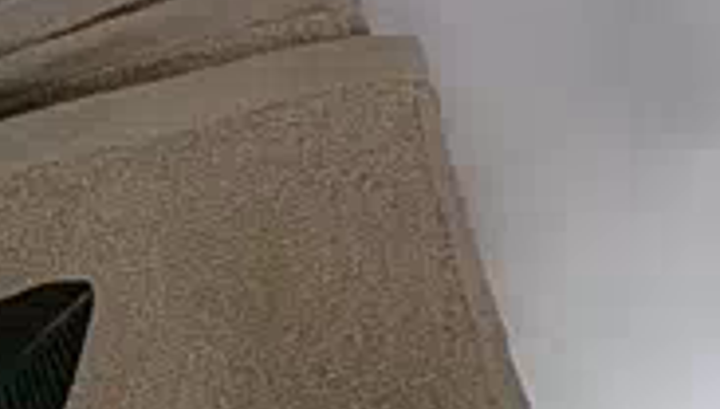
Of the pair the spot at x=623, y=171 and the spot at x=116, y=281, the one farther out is the spot at x=623, y=171.
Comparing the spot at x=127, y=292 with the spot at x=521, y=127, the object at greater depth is the spot at x=521, y=127.
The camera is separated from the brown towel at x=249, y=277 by twenty-eight centimetres.
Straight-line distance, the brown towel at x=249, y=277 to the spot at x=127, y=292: four centimetres.
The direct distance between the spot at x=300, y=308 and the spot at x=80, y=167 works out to eight centimetres.
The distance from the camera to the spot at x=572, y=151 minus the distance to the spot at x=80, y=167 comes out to seven centimetres.
